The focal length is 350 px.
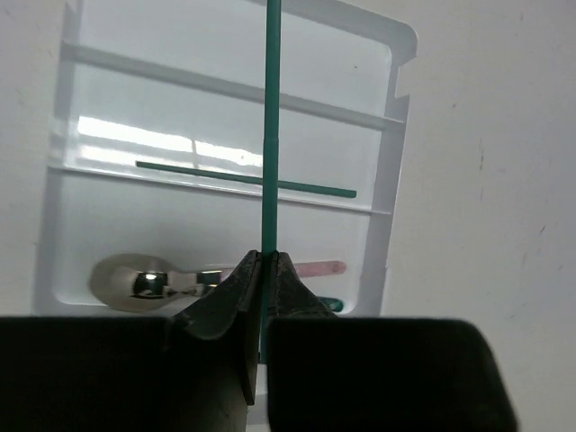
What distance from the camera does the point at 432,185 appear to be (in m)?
0.36

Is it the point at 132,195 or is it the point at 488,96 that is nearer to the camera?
the point at 132,195

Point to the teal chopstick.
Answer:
(271, 108)

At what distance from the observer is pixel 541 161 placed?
40.7cm

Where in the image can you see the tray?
(396, 180)

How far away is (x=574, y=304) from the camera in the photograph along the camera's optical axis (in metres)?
0.45

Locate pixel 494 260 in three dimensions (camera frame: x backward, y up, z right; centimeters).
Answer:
(-39.8, -4.7, 24.3)

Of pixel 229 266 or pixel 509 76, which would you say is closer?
pixel 229 266

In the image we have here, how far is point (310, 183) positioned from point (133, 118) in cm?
15.2

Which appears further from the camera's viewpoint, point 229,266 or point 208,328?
point 229,266

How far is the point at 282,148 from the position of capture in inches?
11.97

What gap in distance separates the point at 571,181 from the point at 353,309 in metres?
0.33

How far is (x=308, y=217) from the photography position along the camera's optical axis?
317mm

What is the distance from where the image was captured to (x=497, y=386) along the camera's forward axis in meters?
0.03

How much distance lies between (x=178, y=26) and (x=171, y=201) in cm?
13.5

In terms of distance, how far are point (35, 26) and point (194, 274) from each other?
0.686 ft

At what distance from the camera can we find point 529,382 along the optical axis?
1.424ft

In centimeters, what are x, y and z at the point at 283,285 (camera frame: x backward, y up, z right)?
(-10.2, -1.9, 0.1)

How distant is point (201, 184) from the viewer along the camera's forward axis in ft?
0.93
